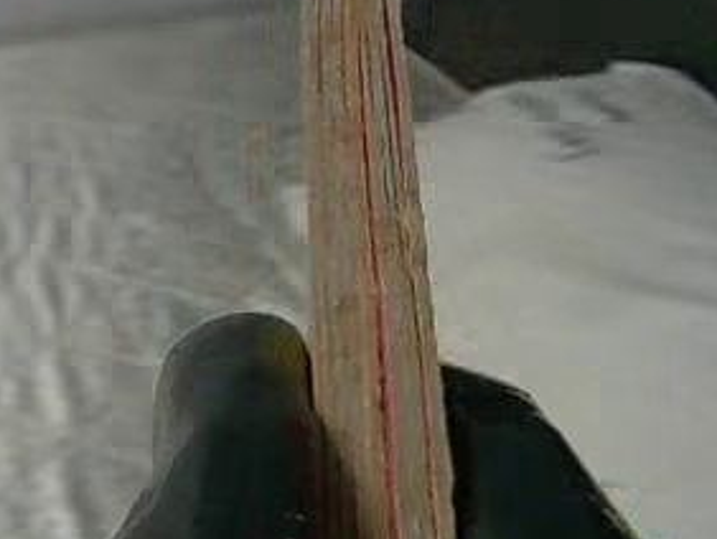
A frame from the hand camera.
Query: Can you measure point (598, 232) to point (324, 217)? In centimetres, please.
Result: Straight-line distance, point (598, 232) to point (324, 217): 49.7 centimetres.
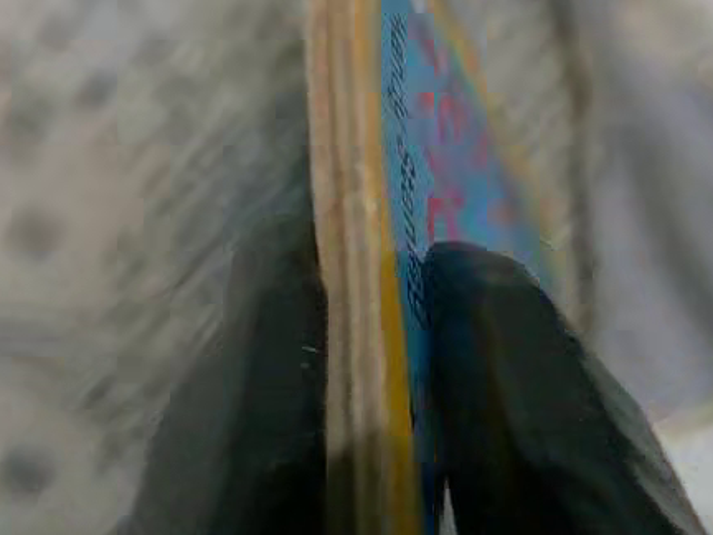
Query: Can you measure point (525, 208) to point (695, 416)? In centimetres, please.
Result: Straight-line distance, point (525, 208) to point (695, 416): 8.7 centimetres.
